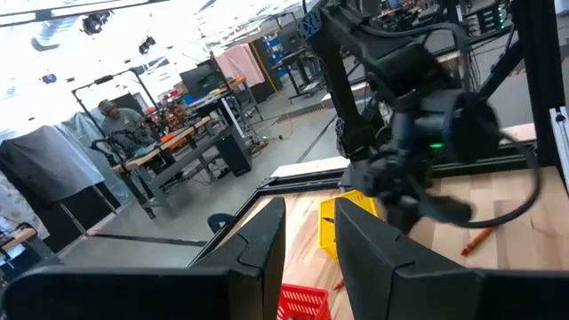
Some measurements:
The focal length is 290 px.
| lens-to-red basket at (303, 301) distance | 17.8 inches |
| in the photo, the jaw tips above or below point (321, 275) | above |
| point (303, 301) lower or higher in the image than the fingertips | lower |
